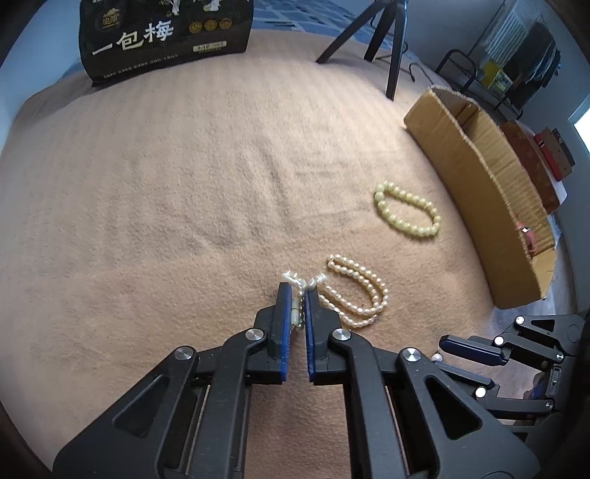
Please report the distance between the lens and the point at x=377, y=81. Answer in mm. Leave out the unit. 282
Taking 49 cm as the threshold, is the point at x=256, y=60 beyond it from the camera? no
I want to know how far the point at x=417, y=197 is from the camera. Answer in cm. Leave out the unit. 19
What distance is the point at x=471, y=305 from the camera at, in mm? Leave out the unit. 160
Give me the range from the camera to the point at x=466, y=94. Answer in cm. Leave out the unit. 139
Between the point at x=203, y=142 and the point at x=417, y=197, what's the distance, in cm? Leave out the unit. 19
